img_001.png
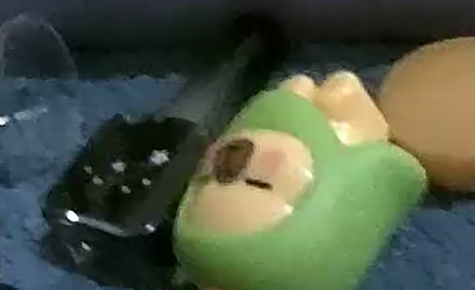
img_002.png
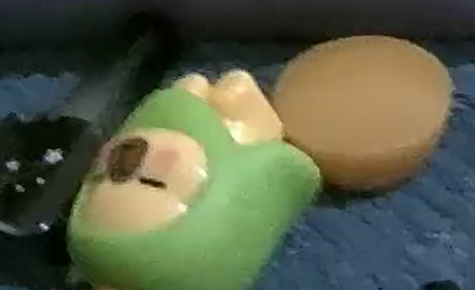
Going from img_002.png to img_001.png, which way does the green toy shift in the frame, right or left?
right
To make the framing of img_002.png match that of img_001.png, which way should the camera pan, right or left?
left
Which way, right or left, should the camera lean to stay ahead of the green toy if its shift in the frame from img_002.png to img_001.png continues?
right
